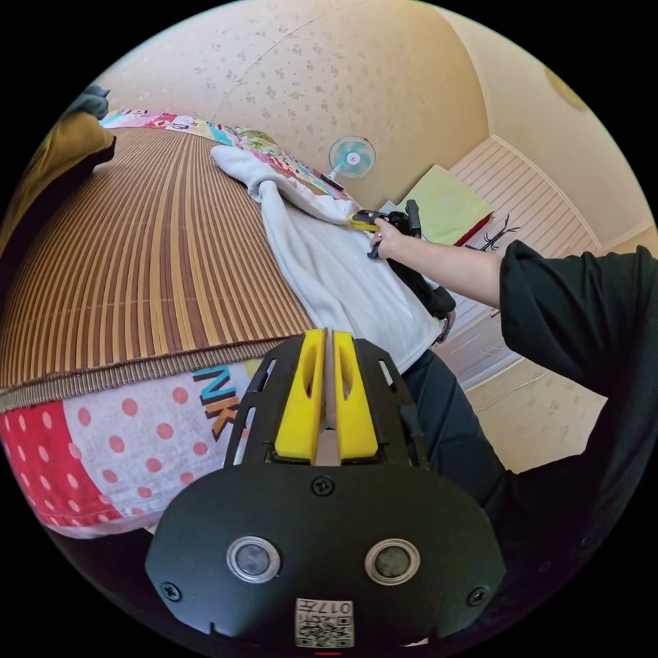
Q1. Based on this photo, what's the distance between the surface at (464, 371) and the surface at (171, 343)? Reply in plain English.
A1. The real-world distance between the surface at (464, 371) and the surface at (171, 343) is approximately 2.92m.

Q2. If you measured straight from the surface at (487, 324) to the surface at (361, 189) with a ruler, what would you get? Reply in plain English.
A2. The 3D distance between the surface at (487, 324) and the surface at (361, 189) comes to 2.25m.

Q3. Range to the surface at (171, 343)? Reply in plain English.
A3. From the lens, the surface at (171, 343) is about 0.11m away.

